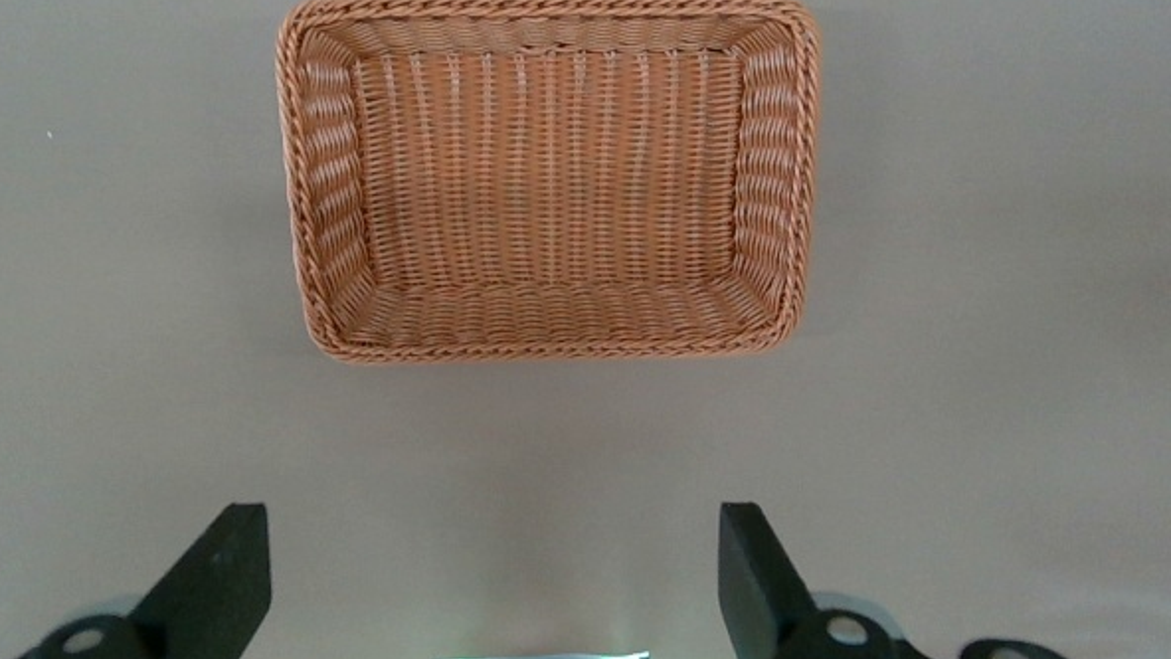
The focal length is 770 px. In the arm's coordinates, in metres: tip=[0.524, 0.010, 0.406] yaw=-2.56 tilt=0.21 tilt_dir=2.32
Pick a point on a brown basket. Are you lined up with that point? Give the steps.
Brown basket: pixel (531, 173)
Where the gripper would land: (508, 156)
Offset right in the picture ≈ 0.016 m
Offset up in the picture ≈ -0.013 m
Picture right, in the arm's axes = (cos(yaw), sin(yaw)) = (cos(-2.56), sin(-2.56)) = (-0.836, -0.549)
Picture up, in the arm's axes = (-sin(yaw), cos(yaw)) = (0.549, -0.836)
Move = offset right × picture right + offset up × picture up = 0.016 × (-0.836, -0.549) + (-0.013) × (0.549, -0.836) = (-0.021, 0.002) m
Goal = tip + move = (0.524, 0.010) + (-0.021, 0.002) = (0.503, 0.012) m
Length of the move = √((-0.021)² + 0.002²) = 0.021 m
Lined up (within 0.02 m)? 0.021 ≥ 0.02, so no
